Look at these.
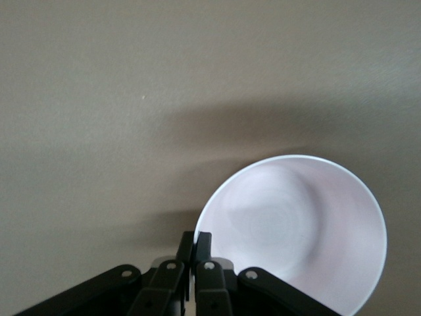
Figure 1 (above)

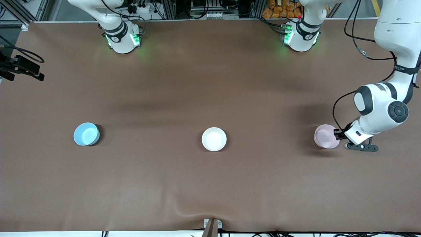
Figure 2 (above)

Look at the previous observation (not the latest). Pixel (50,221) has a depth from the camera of 0.19 metres.
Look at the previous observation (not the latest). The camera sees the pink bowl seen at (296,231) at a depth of 0.19 metres.
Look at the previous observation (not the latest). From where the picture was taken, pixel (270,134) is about 0.19 metres away.
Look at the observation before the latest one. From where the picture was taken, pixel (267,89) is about 0.18 metres away.
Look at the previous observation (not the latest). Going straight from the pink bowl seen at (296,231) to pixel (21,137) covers 0.22 metres.
